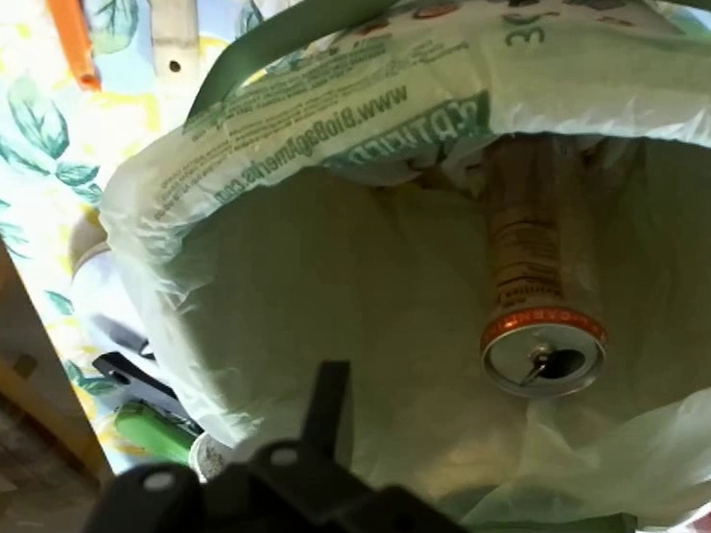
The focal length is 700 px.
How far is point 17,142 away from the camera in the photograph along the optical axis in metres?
0.51

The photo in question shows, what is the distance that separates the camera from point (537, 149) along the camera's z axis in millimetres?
357

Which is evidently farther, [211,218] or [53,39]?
[53,39]

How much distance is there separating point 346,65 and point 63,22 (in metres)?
0.28

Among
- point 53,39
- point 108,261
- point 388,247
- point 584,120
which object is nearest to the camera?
point 584,120

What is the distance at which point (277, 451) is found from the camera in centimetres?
11.5

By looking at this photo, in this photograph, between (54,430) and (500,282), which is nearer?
(500,282)

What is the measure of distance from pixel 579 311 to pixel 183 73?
29.5 centimetres

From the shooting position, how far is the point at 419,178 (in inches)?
16.66

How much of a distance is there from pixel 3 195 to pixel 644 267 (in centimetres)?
45.3

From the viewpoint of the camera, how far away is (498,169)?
14.32 inches

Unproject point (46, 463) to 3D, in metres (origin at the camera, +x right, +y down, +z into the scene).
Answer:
(-0.561, 0.362, 1.324)

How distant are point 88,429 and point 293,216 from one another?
1186 mm

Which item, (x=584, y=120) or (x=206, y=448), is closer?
(x=584, y=120)

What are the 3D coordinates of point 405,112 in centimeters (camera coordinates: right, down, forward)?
(1.6, -4.7, 21.9)

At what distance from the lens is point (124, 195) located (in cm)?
27.1

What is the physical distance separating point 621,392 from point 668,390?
20mm

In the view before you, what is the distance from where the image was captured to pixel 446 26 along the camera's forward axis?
0.759 ft

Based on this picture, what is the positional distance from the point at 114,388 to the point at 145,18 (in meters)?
0.36

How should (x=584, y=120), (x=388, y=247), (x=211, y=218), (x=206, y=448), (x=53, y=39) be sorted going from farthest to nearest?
(x=206, y=448), (x=53, y=39), (x=388, y=247), (x=211, y=218), (x=584, y=120)

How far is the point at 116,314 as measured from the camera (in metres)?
0.57

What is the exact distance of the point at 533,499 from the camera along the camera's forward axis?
0.954ft

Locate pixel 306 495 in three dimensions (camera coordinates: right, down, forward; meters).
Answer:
(-0.007, 0.034, 0.104)
